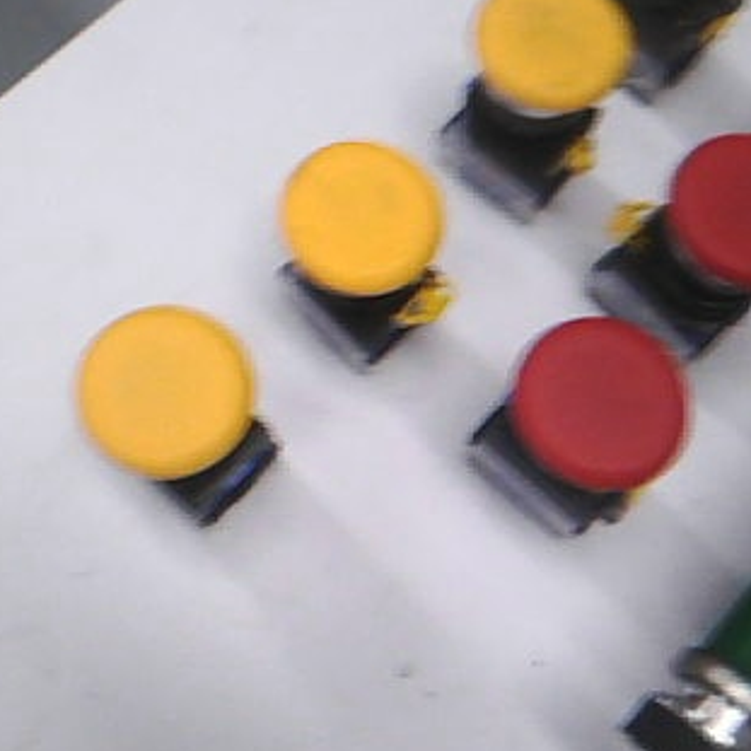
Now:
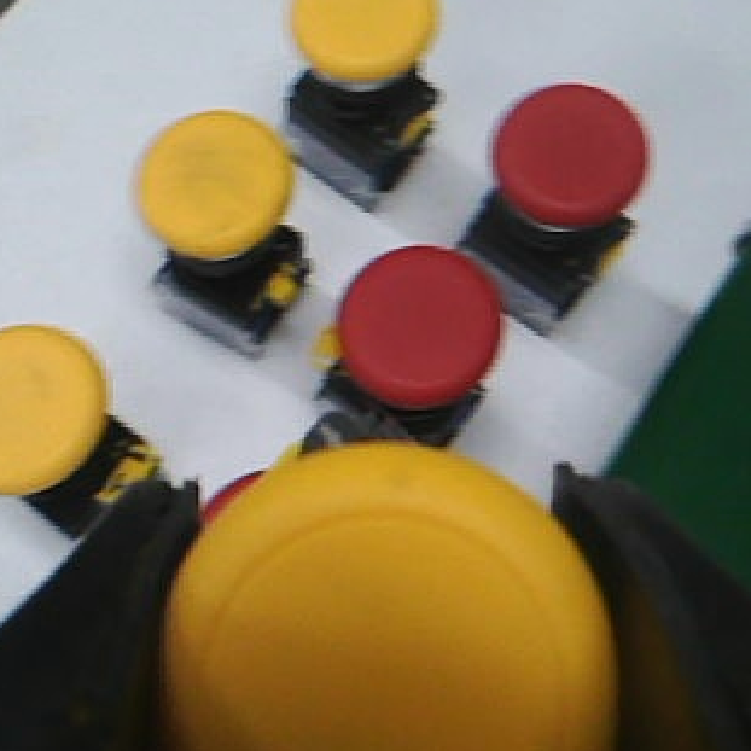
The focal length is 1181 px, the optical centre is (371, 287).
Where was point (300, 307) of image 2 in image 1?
[572, 186]
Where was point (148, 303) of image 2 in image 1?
[422, 155]
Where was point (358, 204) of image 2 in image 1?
[638, 94]
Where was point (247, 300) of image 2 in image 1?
[541, 165]
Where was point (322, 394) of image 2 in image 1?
[600, 269]
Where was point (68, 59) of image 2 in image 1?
out of view
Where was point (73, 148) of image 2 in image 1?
out of view
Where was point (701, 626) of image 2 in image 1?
on the gripper
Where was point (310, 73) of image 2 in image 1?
out of view
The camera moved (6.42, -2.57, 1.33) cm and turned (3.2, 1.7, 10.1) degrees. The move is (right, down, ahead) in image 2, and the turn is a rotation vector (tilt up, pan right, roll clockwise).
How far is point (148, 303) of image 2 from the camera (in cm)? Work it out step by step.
Match in image 1: (422, 155)
Lens distortion: small
With the camera's turn undone = (422, 155) rotated by (-3.2, -1.7, -10.1) degrees = (369, 217)
Parallax in x = 369 - 148 = 221 px
Pixels from centre = 369 - 371 = -2 px
Depth = (focal length * move right - pixels from centre * move ahead) / parallax = (1181 * 6.42 - (-2) * 1.33) / 221 = (7582.02 - (-2.66)) / 221 = 7584.68 / 221 = 34.3 cm
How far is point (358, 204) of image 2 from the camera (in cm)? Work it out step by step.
Match in image 1: (638, 94)
Lens distortion: small
With the camera's turn undone = (638, 94) rotated by (-3.2, -1.7, -10.1) degrees = (568, 122)
Parallax in x = 568 - 358 = 210 px
Pixels from centre = 568 - 371 = 197 px
Depth = (focal length * move right - pixels from centre * move ahead) / parallax = (1181 * 6.42 - 197 * 1.33) / 210 = (7582.02 - 262.01) / 210 = 7320.01 / 210 = 34.9 cm
